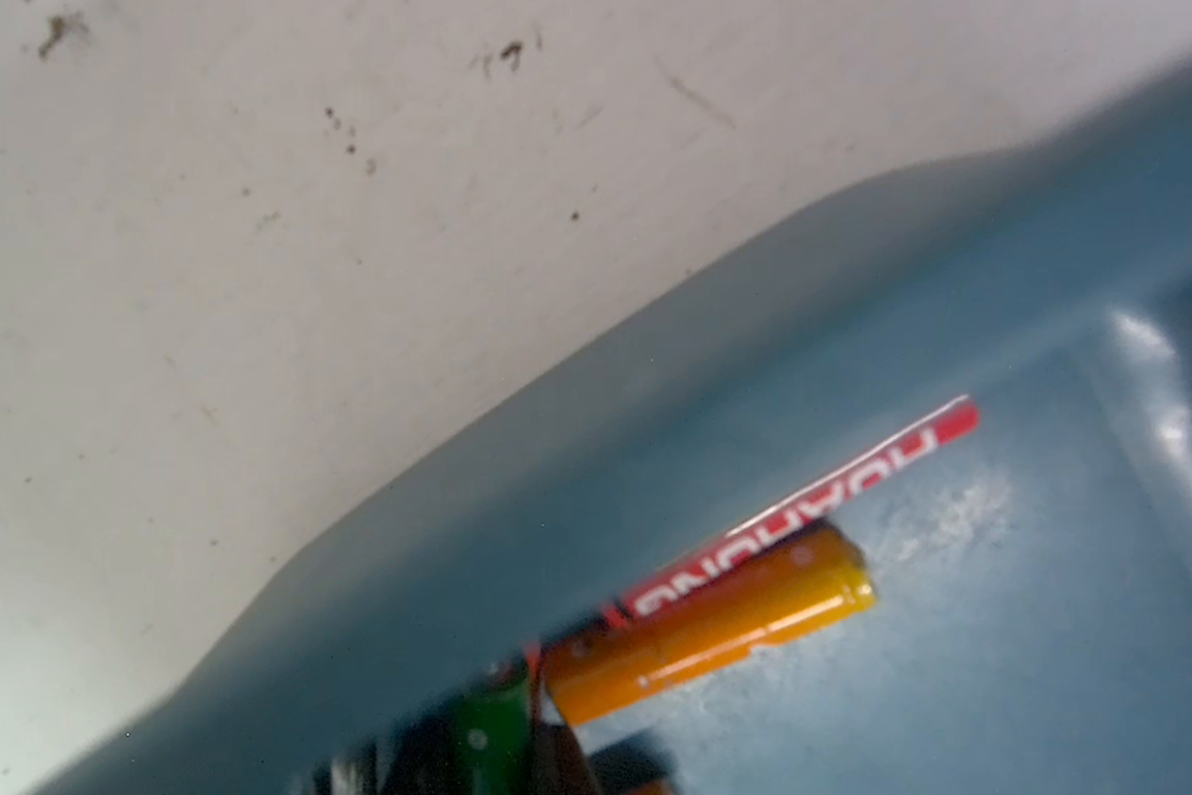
Please estimate the real-world length of the orange battery at (799, 586), taking its longest visible dimension. (in meters)
Answer:
0.042 m
how far away is the orange battery at (799, 586) from the camera in this shot
(in meters)
Answer:
0.084 m
